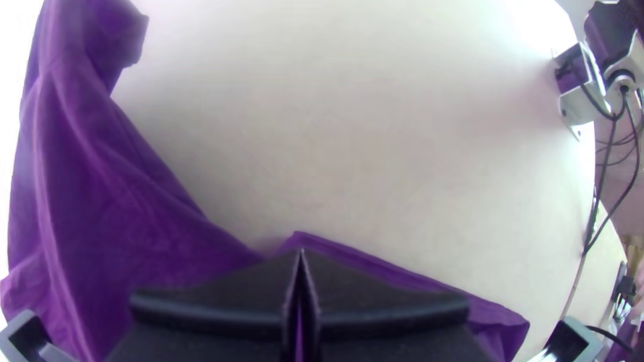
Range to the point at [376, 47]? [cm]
16
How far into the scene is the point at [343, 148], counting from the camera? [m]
0.15
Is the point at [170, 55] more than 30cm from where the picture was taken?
No.
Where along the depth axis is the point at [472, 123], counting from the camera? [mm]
160
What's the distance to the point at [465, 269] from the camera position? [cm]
15
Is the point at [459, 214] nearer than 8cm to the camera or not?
No.
